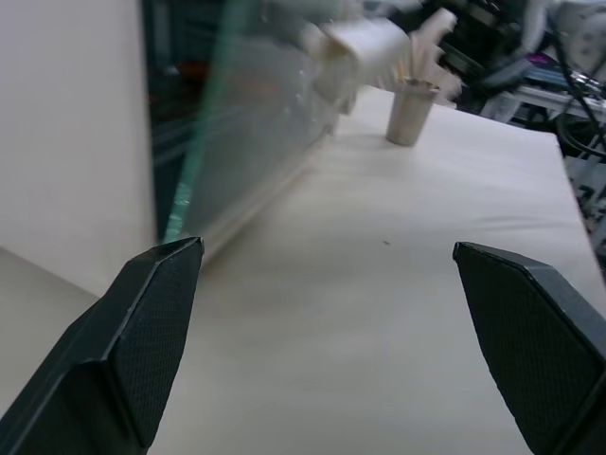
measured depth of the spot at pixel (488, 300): 8.5 centimeters.
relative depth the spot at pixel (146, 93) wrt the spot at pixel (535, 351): 6.4 centimeters.
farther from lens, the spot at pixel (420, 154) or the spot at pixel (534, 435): The spot at pixel (420, 154).
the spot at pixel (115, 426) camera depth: 6.2 centimeters.
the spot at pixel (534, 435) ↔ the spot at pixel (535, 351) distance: 1.5 centimeters.
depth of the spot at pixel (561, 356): 6.3 centimeters.
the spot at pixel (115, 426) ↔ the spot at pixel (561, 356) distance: 7.6 centimeters.
